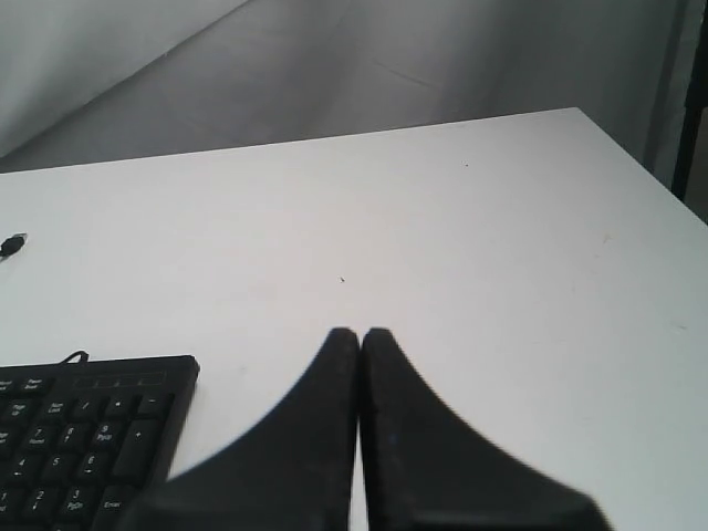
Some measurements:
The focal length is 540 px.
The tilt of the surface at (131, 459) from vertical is 81°.
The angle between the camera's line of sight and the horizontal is 35°.
